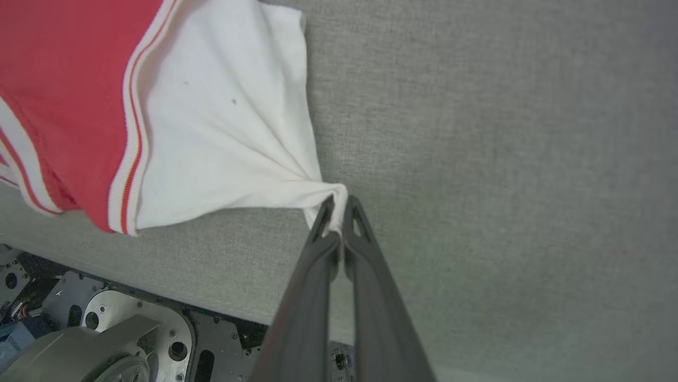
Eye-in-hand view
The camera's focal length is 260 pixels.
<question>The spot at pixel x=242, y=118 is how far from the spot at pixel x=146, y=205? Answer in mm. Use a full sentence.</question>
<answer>The Euclidean distance from the spot at pixel x=146, y=205 to the spot at pixel x=242, y=118 measures 70 millimeters.</answer>
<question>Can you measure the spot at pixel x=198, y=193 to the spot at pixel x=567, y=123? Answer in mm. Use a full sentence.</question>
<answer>The direct distance between the spot at pixel x=198, y=193 and the spot at pixel x=567, y=123 works out to 199 millimeters.</answer>
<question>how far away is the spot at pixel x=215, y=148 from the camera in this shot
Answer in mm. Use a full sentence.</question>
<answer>Along the camera's viewing axis, the spot at pixel x=215, y=148 is 137 millimeters out.</answer>
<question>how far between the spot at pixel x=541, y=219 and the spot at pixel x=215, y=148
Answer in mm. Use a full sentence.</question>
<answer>The spot at pixel x=541, y=219 and the spot at pixel x=215, y=148 are 176 millimeters apart.</answer>
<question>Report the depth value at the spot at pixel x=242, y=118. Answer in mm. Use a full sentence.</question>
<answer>The distance from the camera to the spot at pixel x=242, y=118 is 136 millimeters.</answer>
